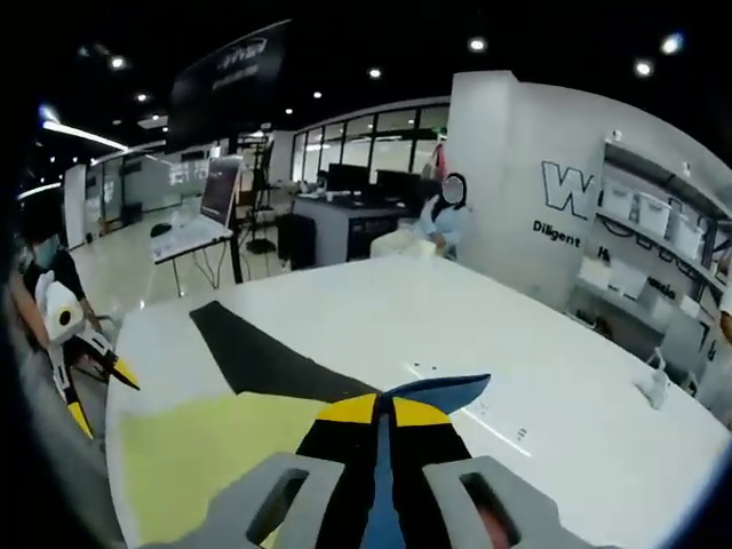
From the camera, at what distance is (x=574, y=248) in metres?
1.736

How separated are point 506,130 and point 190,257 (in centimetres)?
419.1

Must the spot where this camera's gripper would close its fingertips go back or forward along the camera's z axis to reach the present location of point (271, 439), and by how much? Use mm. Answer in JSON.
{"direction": "forward", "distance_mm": 121}

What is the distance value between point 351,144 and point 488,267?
3.799 metres

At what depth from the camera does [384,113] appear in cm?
363.0

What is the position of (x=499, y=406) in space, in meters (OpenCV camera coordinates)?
(0.205, 0.205, 0.340)

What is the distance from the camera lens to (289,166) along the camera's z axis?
17.940 ft

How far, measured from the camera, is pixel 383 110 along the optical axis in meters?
3.507

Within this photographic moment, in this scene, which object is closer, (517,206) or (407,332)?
(407,332)

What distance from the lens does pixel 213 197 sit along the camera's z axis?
64.6cm

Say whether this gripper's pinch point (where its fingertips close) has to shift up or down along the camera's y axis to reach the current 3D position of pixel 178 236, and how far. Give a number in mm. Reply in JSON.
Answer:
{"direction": "up", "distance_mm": 212}

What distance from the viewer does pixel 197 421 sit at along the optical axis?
0.768 feet

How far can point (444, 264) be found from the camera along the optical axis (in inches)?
37.98

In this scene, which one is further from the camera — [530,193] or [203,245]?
[530,193]

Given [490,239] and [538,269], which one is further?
[490,239]

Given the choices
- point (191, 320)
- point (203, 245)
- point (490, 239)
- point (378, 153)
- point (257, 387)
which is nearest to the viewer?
point (257, 387)

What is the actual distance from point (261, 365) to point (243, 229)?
4218 millimetres

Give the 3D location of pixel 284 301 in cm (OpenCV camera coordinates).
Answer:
(-23.3, 3.8, 56.7)

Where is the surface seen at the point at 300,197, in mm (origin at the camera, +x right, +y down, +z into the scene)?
(-933, -1057, 2650)

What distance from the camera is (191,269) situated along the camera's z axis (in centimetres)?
238.4

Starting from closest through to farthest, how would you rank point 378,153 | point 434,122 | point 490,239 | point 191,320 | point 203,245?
point 191,320 → point 203,245 → point 490,239 → point 434,122 → point 378,153

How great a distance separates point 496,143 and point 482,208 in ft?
2.370

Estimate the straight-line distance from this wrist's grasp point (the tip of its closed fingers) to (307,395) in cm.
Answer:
25.8

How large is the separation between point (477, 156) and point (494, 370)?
2.387 metres

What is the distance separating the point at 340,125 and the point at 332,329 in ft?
18.036

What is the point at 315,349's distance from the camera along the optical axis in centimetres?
43.0

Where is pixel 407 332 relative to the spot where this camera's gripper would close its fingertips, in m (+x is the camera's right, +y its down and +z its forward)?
(0.052, 0.045, 0.390)
